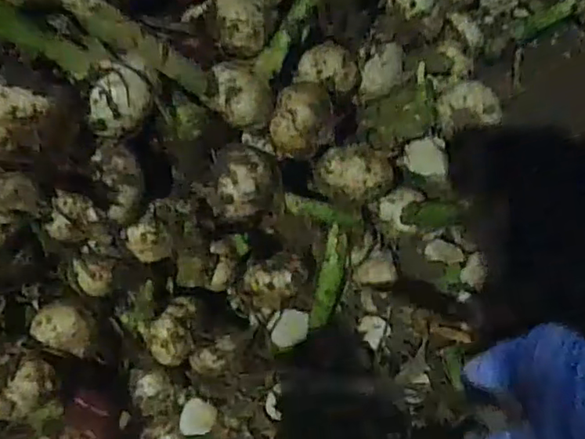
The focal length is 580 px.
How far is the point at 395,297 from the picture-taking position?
538 millimetres

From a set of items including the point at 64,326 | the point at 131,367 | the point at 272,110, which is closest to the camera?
the point at 272,110

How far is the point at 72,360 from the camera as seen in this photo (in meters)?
0.465

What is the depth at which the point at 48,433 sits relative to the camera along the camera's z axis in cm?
44.9

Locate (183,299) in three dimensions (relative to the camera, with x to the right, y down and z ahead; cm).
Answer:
(-9.0, 6.8, 48.3)

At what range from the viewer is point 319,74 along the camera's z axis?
17.20 inches

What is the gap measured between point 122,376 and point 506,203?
1.276 ft

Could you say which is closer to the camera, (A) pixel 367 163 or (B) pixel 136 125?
(B) pixel 136 125

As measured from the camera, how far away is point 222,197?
403mm

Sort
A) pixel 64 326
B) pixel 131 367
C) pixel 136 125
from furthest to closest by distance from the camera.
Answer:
pixel 131 367 → pixel 64 326 → pixel 136 125

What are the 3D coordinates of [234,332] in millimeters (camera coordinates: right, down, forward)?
(-54, 108, 542)

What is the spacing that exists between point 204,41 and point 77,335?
0.797 ft

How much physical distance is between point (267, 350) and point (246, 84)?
0.842 ft

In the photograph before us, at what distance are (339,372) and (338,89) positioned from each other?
0.820ft

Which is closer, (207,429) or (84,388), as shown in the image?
(84,388)

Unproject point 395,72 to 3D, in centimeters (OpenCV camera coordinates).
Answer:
(8.8, -12.3, 49.1)

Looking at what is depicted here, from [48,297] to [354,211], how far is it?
25.5 centimetres

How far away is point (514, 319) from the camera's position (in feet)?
1.758

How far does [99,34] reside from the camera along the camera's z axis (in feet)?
1.095

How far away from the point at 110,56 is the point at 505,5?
40.2 cm

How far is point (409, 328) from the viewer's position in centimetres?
53.2

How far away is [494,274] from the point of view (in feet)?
1.781

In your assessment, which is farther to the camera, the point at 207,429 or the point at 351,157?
the point at 207,429
